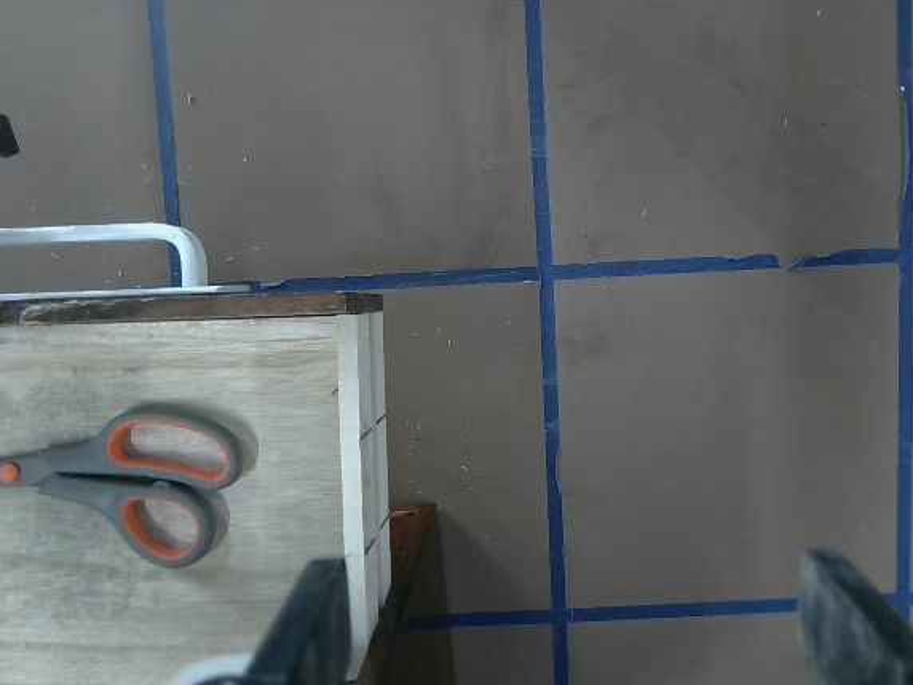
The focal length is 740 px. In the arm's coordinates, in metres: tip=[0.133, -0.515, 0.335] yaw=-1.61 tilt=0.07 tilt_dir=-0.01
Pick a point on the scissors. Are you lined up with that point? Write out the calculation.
Scissors: pixel (133, 473)
Going straight down, the gripper lands at: (538, 372)
Gap right in the picture ≈ -0.207 m
Gap up in the picture ≈ -0.029 m
Picture right, in the arm's axes = (cos(yaw), sin(yaw)) = (cos(-1.61), sin(-1.61)) = (-0.039, -0.999)
Picture up, in the arm's axes = (-sin(yaw), cos(yaw)) = (0.999, -0.039)
Move = gap right × picture right + gap up × picture up = -0.207 × (-0.039, -0.999) + (-0.029) × (0.999, -0.039) = (-0.021, 0.208) m
Target = tip + move = (0.133, -0.515) + (-0.021, 0.208) = (0.112, -0.307) m
Length of the move = √((-0.021)² + 0.208²) = 0.209 m
Lined up (within 0.02 m)? 0.209 ≥ 0.02, so no
